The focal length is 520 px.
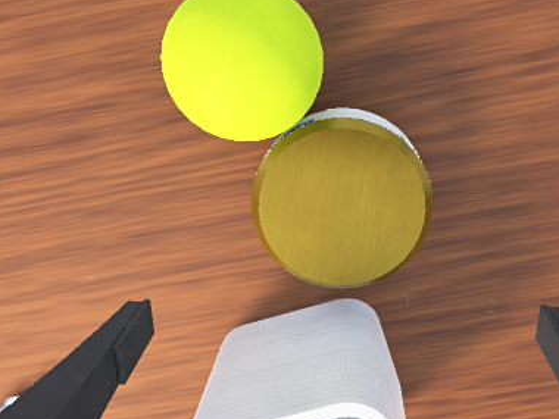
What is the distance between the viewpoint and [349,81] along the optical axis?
0.829ft

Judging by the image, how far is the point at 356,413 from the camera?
8.57 inches

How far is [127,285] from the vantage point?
0.307m

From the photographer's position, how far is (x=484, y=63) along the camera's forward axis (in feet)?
0.792

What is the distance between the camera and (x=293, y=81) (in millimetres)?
200

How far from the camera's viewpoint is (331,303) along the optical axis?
0.293 metres

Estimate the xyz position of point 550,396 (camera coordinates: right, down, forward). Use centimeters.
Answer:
(16.3, 11.3, 30.2)

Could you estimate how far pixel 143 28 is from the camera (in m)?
0.256

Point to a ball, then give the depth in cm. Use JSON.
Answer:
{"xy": [241, 59], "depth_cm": 19.1}

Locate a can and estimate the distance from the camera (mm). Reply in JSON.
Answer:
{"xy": [342, 199], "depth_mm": 238}

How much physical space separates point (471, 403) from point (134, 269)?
0.694ft

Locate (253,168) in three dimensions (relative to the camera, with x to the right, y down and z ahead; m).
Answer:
(-0.013, -0.022, 0.274)

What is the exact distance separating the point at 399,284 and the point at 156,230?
0.444 ft

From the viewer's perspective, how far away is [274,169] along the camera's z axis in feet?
0.776
